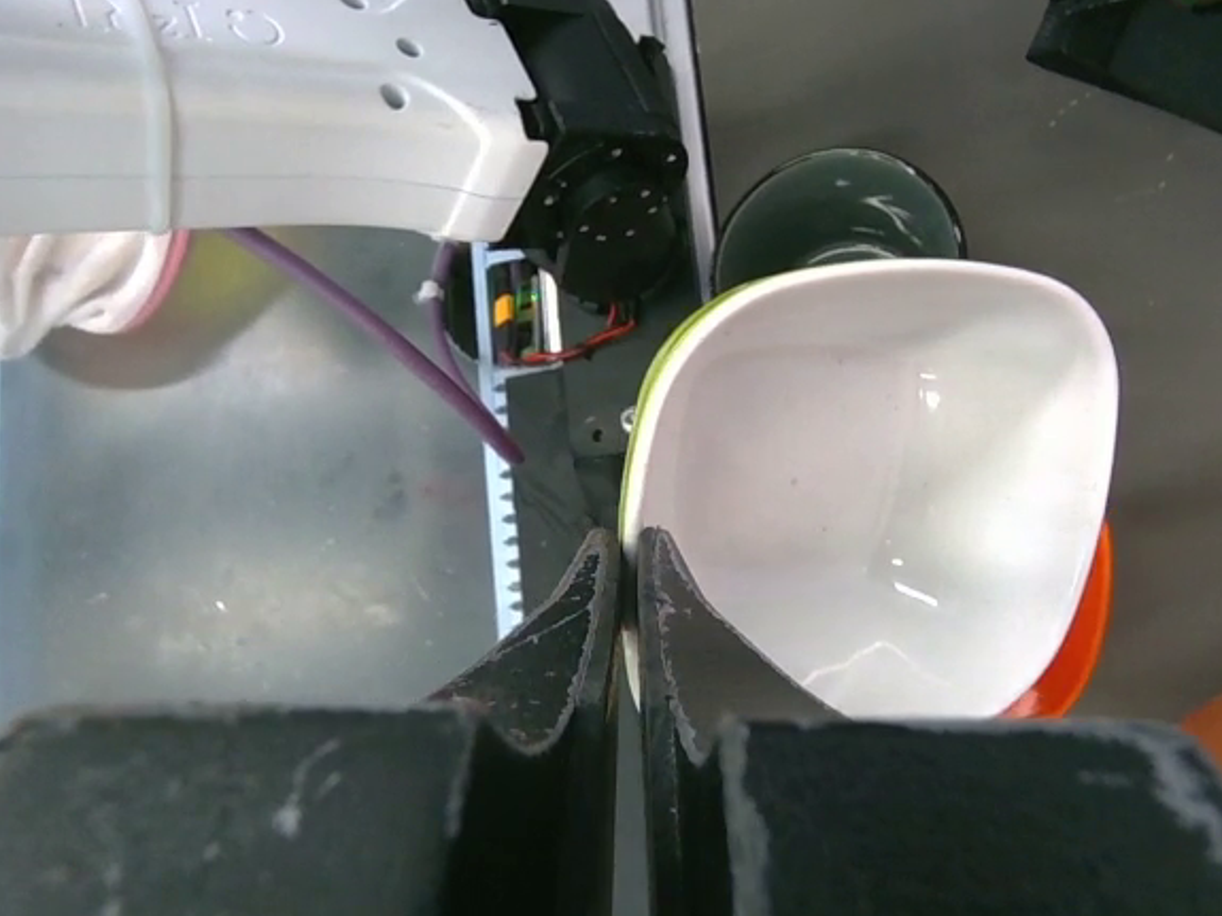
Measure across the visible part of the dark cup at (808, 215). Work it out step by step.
True size ≈ 7.7 cm
Opposite edges: (726, 227), (945, 196)
Apparent size = √((945 − 726)² + (227 − 196)²) = 221 px
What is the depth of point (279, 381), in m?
0.461
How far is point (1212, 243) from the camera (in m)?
0.336
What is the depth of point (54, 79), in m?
0.181
